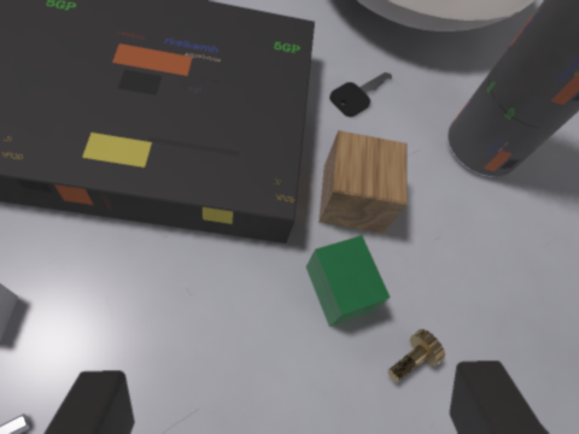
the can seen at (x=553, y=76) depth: 23 cm
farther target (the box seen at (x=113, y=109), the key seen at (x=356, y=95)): The key
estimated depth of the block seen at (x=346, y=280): 23 cm
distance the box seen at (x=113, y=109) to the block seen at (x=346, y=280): 16 cm
